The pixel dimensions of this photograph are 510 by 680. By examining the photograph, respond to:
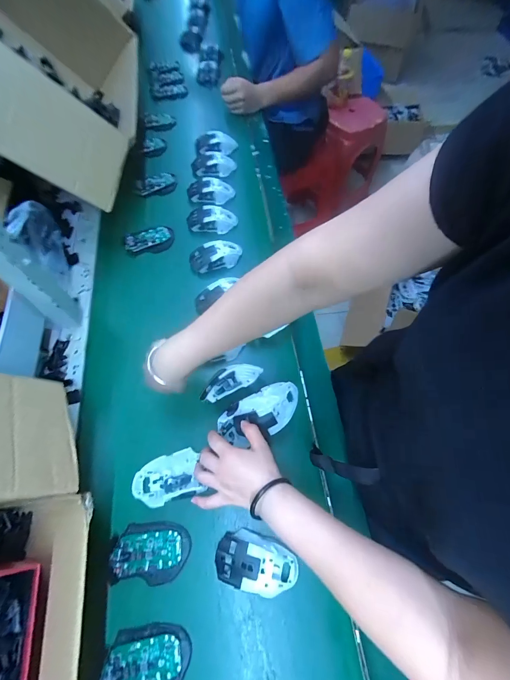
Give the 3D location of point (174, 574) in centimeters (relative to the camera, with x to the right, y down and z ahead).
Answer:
(-11.5, 33.5, 42.7)

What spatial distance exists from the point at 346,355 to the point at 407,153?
4.789 feet

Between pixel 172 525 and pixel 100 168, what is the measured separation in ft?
2.197

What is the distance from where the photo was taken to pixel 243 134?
0.883m

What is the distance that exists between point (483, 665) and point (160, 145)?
1.089m

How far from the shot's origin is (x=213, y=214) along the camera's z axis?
68.6 centimetres

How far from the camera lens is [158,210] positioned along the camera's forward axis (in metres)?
0.733

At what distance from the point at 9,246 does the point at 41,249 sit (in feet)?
0.631

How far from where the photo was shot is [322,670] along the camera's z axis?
1.289 feet

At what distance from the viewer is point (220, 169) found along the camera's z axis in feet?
2.575

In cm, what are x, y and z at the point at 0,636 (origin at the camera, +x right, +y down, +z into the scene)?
(-28.1, 32.8, 32.9)

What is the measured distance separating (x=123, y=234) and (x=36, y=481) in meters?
0.522

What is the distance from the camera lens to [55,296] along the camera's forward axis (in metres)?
0.511

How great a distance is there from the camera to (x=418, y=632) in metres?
0.238

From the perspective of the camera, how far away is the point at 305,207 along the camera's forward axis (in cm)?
176.9

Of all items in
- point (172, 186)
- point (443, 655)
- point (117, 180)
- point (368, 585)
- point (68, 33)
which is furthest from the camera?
point (68, 33)

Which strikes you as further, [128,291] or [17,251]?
[128,291]

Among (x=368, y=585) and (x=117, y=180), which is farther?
(x=117, y=180)

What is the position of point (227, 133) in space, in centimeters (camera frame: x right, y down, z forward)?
(-7.7, -58.5, 84.5)

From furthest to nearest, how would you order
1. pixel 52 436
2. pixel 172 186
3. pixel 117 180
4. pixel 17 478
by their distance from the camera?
1. pixel 172 186
2. pixel 117 180
3. pixel 52 436
4. pixel 17 478

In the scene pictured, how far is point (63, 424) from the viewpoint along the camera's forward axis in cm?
41.4

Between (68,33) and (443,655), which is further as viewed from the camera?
(68,33)

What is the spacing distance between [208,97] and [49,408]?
40.06 inches
